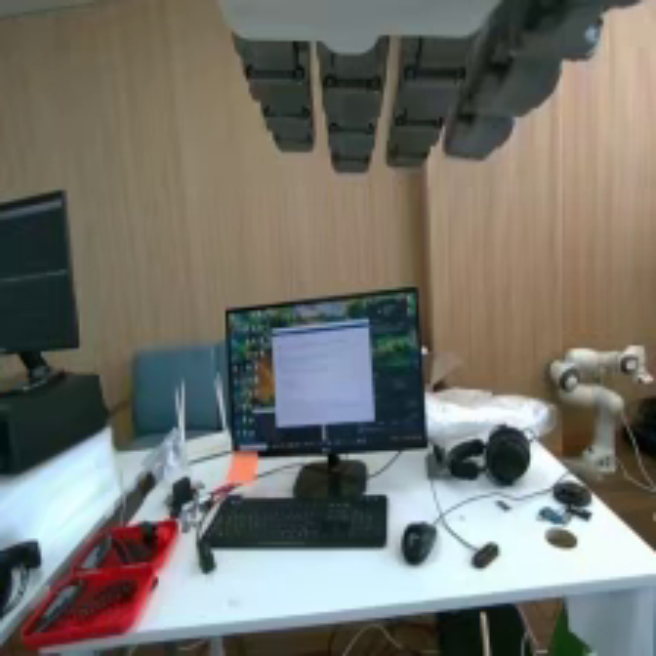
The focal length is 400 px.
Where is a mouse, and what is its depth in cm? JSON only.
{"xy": [420, 543], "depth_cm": 83.2}
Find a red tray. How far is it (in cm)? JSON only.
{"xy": [101, 601], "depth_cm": 81.1}
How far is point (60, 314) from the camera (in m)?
1.101
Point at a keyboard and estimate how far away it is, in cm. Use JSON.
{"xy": [300, 519], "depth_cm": 98.2}
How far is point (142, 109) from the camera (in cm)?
260.6
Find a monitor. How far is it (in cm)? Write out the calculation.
Position in the image: (326, 373)
Edges: (233, 402), (420, 387)
Size in pixels = √((420 - 233)² + (402 - 387)²) = 188 px
True size ≈ 52.4 cm
Distance = focal length × true size / size in pixels = 400 × 52.4 / 188 = 111.5 cm
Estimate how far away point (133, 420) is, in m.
2.722
